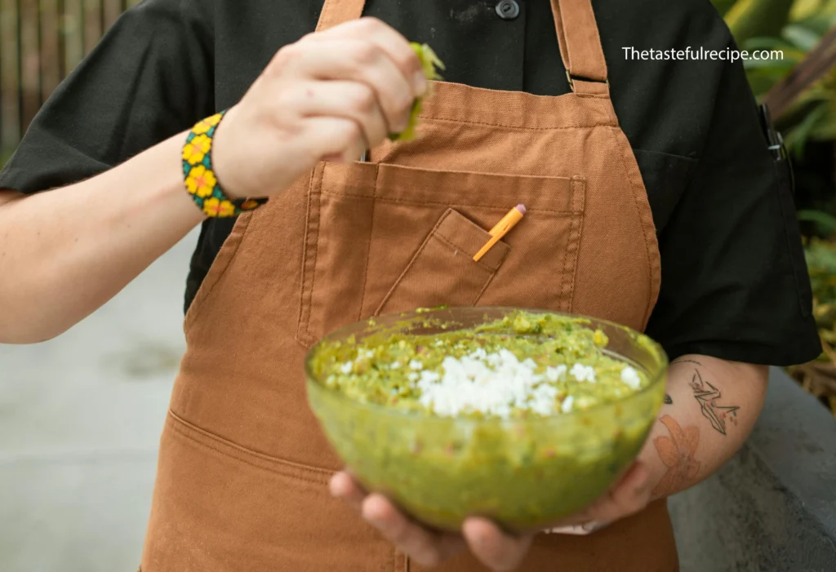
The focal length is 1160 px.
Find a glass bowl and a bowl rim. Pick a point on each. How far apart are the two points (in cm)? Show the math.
Glass bowl: pixel (488, 448), depth ≈ 68.4 cm
Bowl rim: pixel (482, 421), depth ≈ 68.1 cm
Offset in the image plane ≈ 1.7 cm
Depth offset = 68.4 - 68.1 = 0.3 cm
Straight-line distance = √(offset in the image plane² + depth offset²) = √(1.7² + 0.3²) = 1.7 cm
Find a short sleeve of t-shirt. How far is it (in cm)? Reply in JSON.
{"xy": [735, 247], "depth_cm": 100.1}
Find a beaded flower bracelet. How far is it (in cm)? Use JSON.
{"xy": [206, 175], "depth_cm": 77.3}
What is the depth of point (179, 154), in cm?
78.0
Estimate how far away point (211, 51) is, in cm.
93.7
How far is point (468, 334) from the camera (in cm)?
87.1
